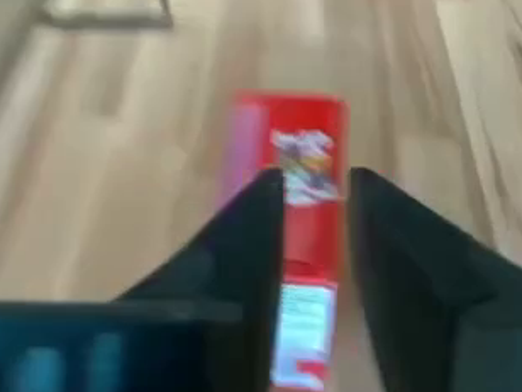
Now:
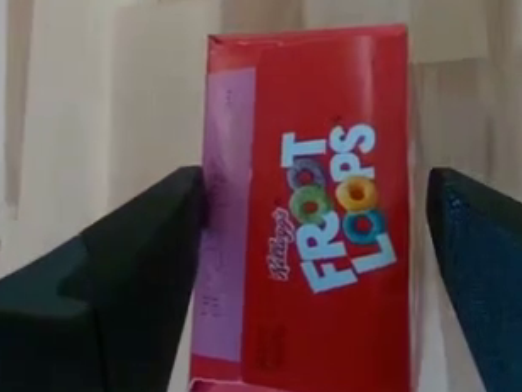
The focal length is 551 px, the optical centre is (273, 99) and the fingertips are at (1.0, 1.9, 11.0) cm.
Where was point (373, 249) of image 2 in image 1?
[321, 188]
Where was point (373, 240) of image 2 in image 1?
[322, 185]
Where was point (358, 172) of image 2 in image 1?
[316, 152]
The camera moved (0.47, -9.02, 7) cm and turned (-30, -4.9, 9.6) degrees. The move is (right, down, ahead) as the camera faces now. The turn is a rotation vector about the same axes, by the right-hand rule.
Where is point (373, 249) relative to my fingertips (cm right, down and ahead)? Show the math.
Same point in image 1: (321, 188)
Lens distortion: small
Without the rotation = (321, 188) rotated by (30, 4.9, -9.6) degrees = (364, -125)
Disparity in y = -125 − 249 = -374 px
Pixels from centre = -125 − 99 = -224 px
Depth = (focal length × move down − pixels from centre × move ahead) ÷ disparity = (551 × (-9.02) − (-224) × 7) ÷ (-374) = (-4970.02 − (-1568)) ÷ (-374) = -3402.02 ÷ (-374) = 9.1 cm
Right of the camera = (x − centre x) × depth ÷ focal length = (373 − 273) × 9.1 ÷ 551 = 1.7 cm
Down from the camera = (y − centre y) × depth ÷ focal length = (249 − 99) × 9.1 ÷ 551 = 2.5 cm
Offset = (right, down, depth) − fingertips = (1.7, 2.5, 9.1) − (1.0, 1.9, 11.0) = (0.7, 0.6, -1.9) cm
Is that point where the fingertips would close? yes
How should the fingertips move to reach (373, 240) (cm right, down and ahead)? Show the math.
Same point in image 1: (322, 185)
Lens distortion: small
Without the rotation = (322, 185) rotated by (30, 4.9, -9.6) degrees = (364, -128)
Disparity in y = -128 − 240 = -368 px
Pixels from centre = -128 − 99 = -227 px
Depth = (focal length × move down − pixels from centre × move ahead) ÷ disparity = (551 × (-9.02) − (-227) × 7) ÷ (-368) = (-4970.02 − (-1589)) ÷ (-368) = -3381.02 ÷ (-368) = 9.2 cm
Right of the camera = (x − centre x) × depth ÷ focal length = (373 − 273) × 9.2 ÷ 551 = 1.7 cm
Down from the camera = (y − centre y) × depth ÷ focal length = (240 − 99) × 9.2 ÷ 551 = 2.4 cm
Offset = (right, down, depth) − fingertips = (1.7, 2.4, 9.2) − (1.0, 1.9, 11.0) = (0.7, 0.5, -1.8) cm
Is that point where the fingertips would close? yes
